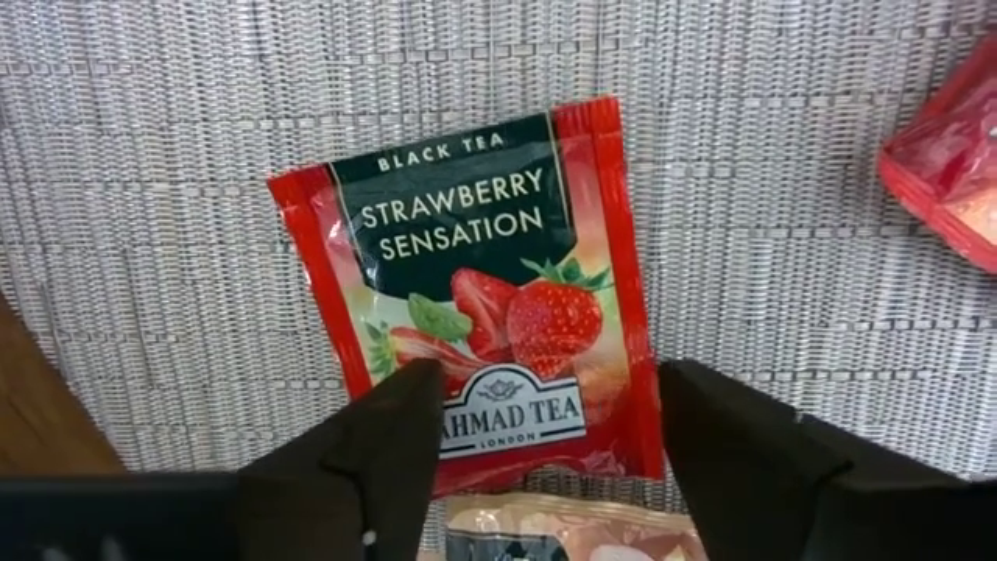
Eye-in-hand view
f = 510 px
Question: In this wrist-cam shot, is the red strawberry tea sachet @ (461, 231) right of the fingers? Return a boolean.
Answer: False

